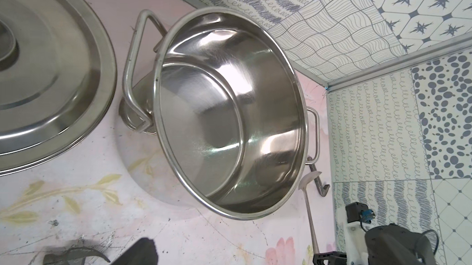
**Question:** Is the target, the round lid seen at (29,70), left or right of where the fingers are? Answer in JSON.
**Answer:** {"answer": "left"}

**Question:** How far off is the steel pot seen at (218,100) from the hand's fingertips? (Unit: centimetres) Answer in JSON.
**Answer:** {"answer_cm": 40.3}

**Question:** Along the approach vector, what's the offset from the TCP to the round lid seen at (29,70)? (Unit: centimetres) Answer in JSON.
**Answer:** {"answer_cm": 20.6}

